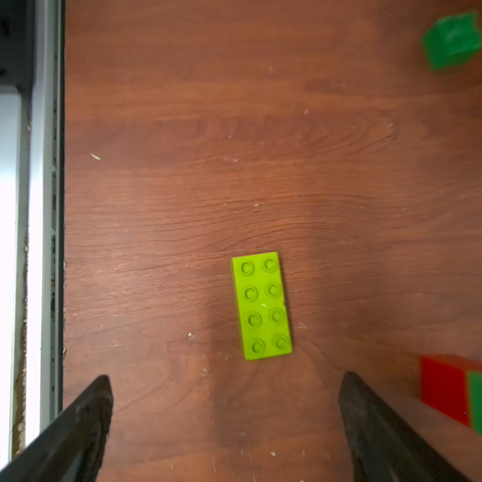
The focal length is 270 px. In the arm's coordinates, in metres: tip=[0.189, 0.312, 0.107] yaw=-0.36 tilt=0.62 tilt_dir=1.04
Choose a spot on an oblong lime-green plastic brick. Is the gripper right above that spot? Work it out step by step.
Oblong lime-green plastic brick: pixel (262, 305)
Going straight down, the gripper lands at: (212, 333)
Error right in the picture ≈ 0.035 m
Error up in the picture ≈ 0.018 m
Picture right, in the arm's axes = (cos(yaw), sin(yaw)) = (cos(-0.36), sin(-0.36)) = (0.936, -0.352)
Picture up, in the arm's axes = (-sin(yaw), cos(yaw)) = (0.352, 0.936)
Move = error right × picture right + error up × picture up = 0.035 × (0.936, -0.352) + 0.018 × (0.352, 0.936) = (0.039, 0.005) m
New position = tip + move = (0.189, 0.312) + (0.039, 0.005) = (0.228, 0.317) m
Length of the move = √(0.039² + 0.005²) = 0.039 m
Lined up (within 0.02 m)? 0.039 ≥ 0.02, so no
